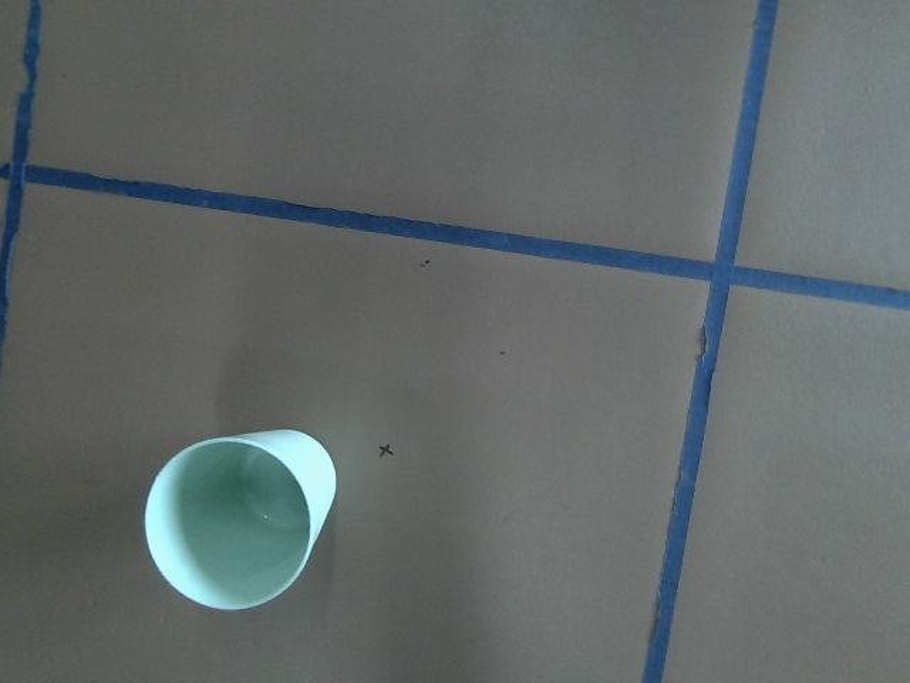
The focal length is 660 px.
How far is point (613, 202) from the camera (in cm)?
35.4
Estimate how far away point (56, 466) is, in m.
0.38
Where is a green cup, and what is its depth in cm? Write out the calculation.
Pixel: (238, 505)
Edge pixels: (231, 437), (254, 605)
Size in the image = sqrt((254 - 231)^2 + (605 - 437)^2) = 170 px
Actual size ≈ 8.5 cm
Depth = focal length * actual size / size in the image = 660 * 8.5 / 170 = 33.0 cm
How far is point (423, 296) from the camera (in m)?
0.36
